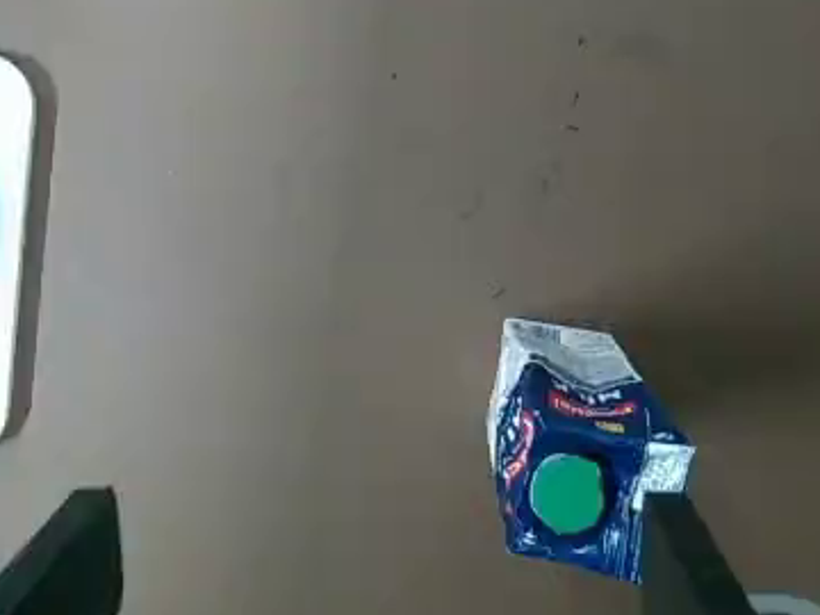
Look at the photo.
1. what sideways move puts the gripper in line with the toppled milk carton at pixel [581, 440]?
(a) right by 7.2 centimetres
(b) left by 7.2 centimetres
a
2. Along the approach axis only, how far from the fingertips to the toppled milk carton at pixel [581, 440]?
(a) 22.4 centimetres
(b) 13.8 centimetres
a
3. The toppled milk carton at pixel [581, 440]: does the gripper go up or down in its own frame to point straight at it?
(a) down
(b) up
a
